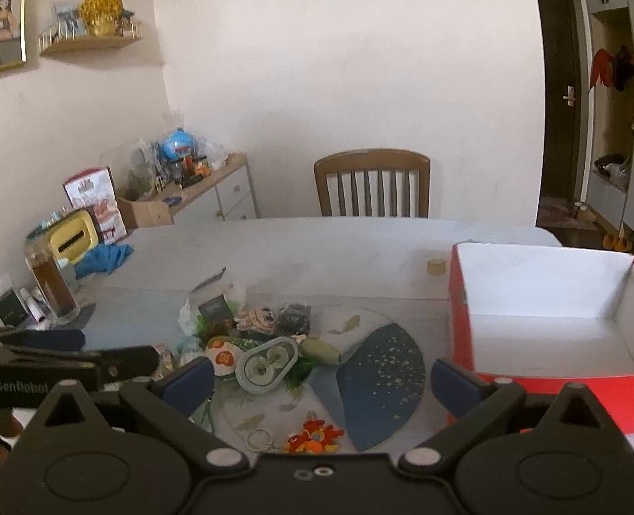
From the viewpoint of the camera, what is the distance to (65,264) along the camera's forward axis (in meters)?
0.618

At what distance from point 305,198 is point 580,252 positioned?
1.237 metres

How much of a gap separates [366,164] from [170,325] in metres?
0.998

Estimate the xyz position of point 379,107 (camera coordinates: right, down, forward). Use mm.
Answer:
(242, -596, 1224)

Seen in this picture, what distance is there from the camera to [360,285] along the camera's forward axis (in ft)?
1.722

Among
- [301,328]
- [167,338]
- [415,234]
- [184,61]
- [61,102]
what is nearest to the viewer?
[301,328]

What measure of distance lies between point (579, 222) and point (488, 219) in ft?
5.517

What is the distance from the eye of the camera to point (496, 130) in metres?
1.152

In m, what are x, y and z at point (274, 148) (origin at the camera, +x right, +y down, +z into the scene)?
(-0.184, -0.472, 1.399)

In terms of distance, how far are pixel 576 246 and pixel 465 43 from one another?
1.771 m

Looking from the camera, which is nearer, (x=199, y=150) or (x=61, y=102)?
(x=61, y=102)

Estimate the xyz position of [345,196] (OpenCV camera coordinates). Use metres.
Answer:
(0.119, -0.257, 1.390)

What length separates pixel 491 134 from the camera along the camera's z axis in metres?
1.164

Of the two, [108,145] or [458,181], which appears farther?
[458,181]

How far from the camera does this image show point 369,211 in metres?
1.384

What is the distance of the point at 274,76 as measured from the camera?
1239 mm

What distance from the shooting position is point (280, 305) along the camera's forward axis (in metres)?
0.507

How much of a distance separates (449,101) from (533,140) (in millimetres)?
393

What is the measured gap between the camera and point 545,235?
592 millimetres

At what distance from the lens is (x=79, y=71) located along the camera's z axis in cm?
83.6

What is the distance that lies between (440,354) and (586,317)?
0.798 ft

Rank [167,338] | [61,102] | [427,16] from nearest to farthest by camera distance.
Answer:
1. [167,338]
2. [61,102]
3. [427,16]

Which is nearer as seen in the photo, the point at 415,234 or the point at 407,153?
the point at 415,234
